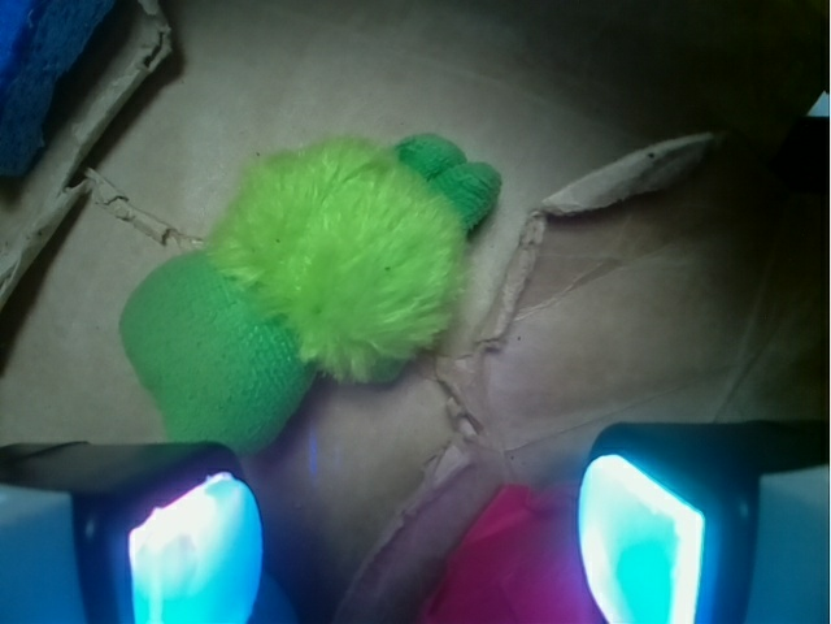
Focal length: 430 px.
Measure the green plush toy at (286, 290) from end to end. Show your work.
Actual size ≈ 7.6 cm
Opposite edges: (136, 370), (499, 178)
Size in pixels = √((499 − 136)² + (370 − 178)²) = 411 px
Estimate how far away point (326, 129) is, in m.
0.10
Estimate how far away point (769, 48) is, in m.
0.08
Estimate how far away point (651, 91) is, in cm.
9.2
